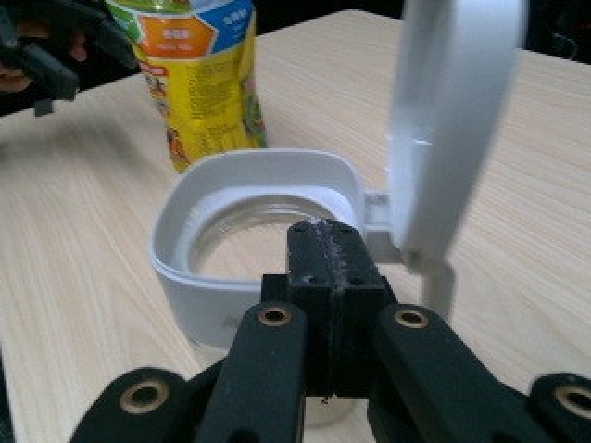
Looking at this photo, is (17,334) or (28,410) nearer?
(28,410)

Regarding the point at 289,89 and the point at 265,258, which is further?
the point at 289,89

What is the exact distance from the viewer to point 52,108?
1.546 ft

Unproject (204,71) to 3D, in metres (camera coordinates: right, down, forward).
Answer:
(-0.064, -0.105, 0.278)

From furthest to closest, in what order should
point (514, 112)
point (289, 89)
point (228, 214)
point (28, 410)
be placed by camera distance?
point (289, 89), point (514, 112), point (28, 410), point (228, 214)

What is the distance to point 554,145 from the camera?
341mm

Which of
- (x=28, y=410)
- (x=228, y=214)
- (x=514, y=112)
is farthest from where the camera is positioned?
(x=514, y=112)

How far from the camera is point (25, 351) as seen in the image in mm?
223

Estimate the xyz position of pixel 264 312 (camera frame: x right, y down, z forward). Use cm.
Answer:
(-0.6, 1.7, 7.4)

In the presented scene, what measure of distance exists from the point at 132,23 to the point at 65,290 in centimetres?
18.7

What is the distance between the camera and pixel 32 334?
232 millimetres

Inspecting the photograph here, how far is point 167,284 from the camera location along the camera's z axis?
0.412ft

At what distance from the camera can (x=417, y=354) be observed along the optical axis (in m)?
0.063

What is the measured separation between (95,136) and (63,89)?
118 millimetres

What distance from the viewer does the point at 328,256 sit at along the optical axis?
0.092 m

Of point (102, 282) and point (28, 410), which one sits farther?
point (102, 282)

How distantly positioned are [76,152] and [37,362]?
9.38 inches

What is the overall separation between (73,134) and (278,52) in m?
0.287

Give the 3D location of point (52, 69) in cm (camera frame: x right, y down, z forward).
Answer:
(-18.2, -11.4, 29.1)

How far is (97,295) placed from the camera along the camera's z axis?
25.1 cm

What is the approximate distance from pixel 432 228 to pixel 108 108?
463 mm

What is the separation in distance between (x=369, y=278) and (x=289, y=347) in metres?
0.024

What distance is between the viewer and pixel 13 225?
0.310 metres
